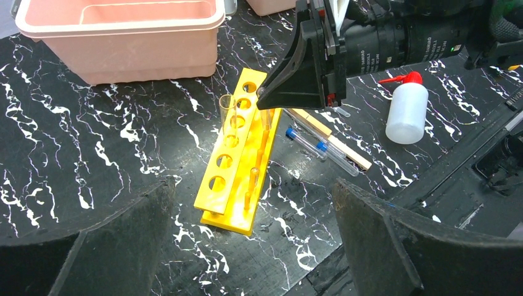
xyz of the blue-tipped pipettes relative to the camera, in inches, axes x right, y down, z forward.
(4.4, -0.3, 18.2)

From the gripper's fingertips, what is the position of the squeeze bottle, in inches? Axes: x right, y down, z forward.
(10.1, -3.1, 11.9)

